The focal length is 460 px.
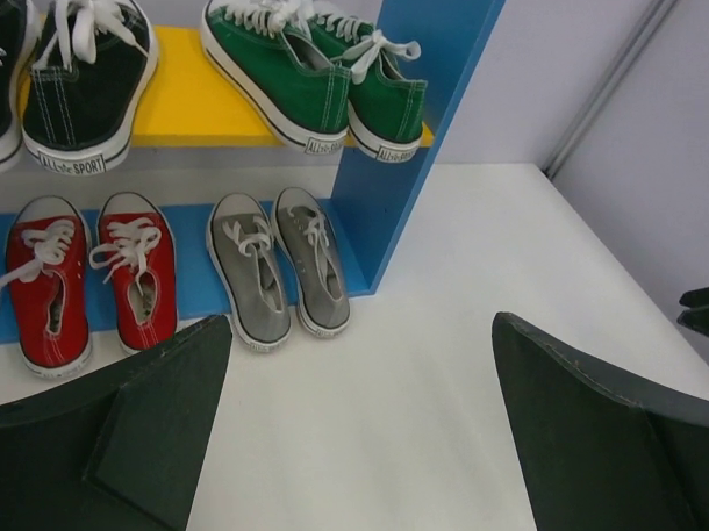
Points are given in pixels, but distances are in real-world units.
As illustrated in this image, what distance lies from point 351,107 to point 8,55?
0.871ft

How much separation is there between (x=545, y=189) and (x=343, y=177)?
20.08 inches

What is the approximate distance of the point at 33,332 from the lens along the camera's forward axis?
45.6 centimetres

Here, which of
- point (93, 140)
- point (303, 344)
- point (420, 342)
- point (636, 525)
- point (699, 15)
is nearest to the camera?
point (636, 525)

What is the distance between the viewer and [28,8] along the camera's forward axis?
0.377 meters

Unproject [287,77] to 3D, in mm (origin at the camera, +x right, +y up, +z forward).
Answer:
(-58, 163, 393)

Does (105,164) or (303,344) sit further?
(303,344)

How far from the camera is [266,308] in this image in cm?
53.3

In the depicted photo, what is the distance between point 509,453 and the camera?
0.559m

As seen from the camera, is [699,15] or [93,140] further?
[699,15]

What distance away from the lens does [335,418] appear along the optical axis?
0.537m

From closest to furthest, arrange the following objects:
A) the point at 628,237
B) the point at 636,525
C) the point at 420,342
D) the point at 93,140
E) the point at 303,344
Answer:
1. the point at 636,525
2. the point at 93,140
3. the point at 303,344
4. the point at 420,342
5. the point at 628,237

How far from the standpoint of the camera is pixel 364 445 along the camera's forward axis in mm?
524

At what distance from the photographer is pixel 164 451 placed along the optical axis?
10.1 cm

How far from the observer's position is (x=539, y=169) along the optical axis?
1074 millimetres

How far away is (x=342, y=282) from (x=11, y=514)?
1.751ft

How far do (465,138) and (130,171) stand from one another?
2.043 feet

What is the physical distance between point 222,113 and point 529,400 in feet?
1.249

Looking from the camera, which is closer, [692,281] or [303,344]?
[303,344]

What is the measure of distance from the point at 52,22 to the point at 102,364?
1.150ft

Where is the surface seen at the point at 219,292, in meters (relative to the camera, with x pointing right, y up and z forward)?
(-0.179, -0.035, 0.600)

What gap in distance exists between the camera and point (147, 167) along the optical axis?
2.397 feet

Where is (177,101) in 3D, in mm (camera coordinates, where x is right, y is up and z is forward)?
(-159, 147, 406)
